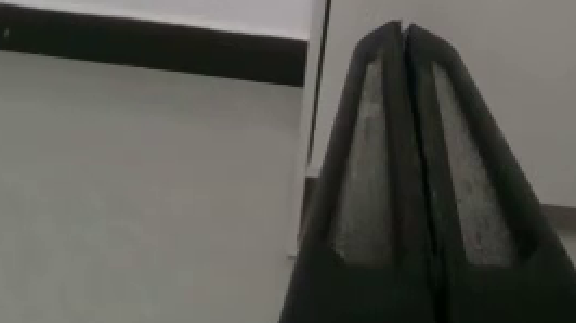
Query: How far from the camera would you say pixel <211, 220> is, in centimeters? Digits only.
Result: 76.3
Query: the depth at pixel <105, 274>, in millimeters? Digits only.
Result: 721
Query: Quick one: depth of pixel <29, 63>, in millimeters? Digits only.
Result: 877
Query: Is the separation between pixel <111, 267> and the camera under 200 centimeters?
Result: Yep
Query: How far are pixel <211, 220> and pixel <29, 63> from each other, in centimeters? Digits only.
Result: 31.6
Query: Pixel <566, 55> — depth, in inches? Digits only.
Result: 19.5
